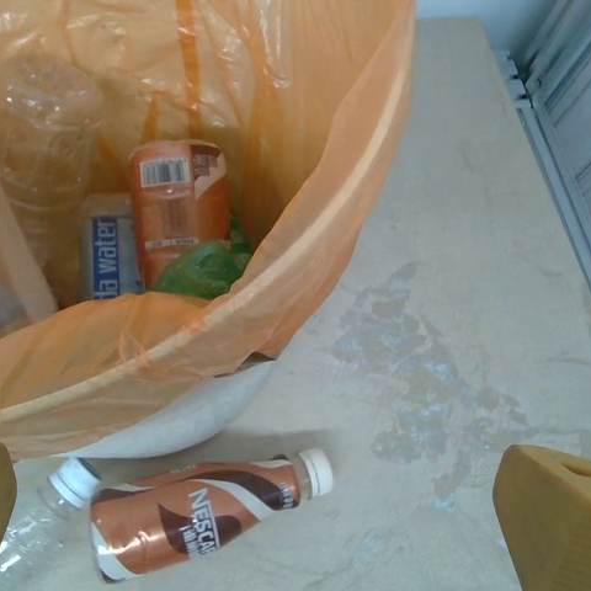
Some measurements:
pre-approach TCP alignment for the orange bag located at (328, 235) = Right: 16 millimeters; up: 35 millimeters
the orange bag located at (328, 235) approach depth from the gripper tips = 35 millimeters
